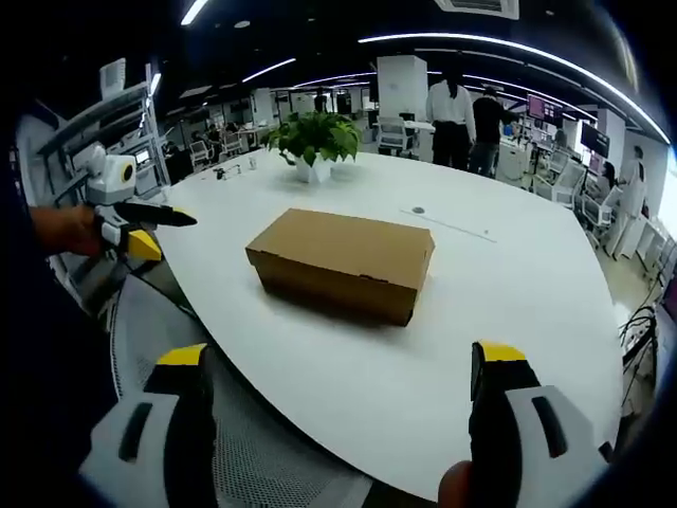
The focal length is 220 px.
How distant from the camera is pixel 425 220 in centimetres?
58.7

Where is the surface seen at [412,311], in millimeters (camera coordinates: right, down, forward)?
(112, 95, 322)

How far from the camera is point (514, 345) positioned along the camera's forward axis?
25.9 centimetres

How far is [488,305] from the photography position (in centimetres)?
33.5

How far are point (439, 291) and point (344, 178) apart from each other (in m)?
0.667

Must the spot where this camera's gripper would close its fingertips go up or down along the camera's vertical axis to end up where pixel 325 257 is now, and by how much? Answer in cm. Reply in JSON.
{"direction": "up", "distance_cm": 4.4}

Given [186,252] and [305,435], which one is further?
[186,252]

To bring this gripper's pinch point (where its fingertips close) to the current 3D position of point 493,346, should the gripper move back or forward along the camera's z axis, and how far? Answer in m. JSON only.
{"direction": "back", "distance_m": 0.047}

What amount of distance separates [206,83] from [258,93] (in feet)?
5.773

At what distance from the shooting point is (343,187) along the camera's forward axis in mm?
815

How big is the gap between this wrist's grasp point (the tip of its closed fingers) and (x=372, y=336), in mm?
213

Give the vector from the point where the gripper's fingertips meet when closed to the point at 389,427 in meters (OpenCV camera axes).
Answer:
(0.051, 0.163, 0.079)

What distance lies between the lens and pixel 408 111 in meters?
4.578

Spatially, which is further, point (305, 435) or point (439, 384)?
point (439, 384)

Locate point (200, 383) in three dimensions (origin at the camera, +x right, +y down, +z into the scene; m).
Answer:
(-0.056, 0.054, 0.065)

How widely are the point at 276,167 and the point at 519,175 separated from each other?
297.0 cm

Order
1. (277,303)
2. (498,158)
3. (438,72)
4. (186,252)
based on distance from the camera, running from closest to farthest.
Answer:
(277,303) → (186,252) → (498,158) → (438,72)

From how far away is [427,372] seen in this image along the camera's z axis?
26.2cm

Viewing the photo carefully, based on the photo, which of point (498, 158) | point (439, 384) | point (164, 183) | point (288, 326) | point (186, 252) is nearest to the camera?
point (439, 384)

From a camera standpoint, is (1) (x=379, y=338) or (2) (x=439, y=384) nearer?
(2) (x=439, y=384)

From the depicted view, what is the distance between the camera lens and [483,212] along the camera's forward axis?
61.1 centimetres

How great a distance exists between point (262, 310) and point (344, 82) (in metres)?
6.841

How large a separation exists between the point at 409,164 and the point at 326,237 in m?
0.858

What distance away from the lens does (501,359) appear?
0.225 ft

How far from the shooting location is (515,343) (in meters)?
0.261

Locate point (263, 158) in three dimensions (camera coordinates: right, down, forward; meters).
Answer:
(-0.539, -0.658, 1.437)

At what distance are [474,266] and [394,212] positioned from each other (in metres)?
0.291
